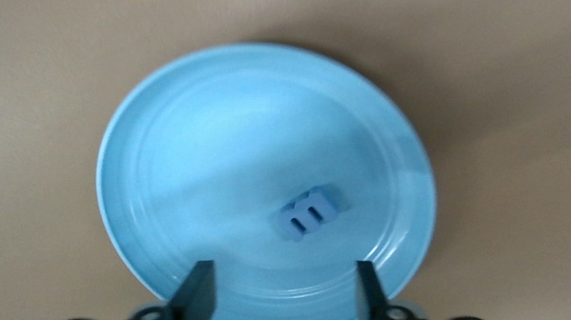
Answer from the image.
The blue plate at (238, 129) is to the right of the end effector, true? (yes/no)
No.
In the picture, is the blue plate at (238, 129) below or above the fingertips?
Above.
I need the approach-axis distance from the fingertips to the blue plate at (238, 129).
2.3 inches.
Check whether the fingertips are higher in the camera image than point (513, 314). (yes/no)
Yes.
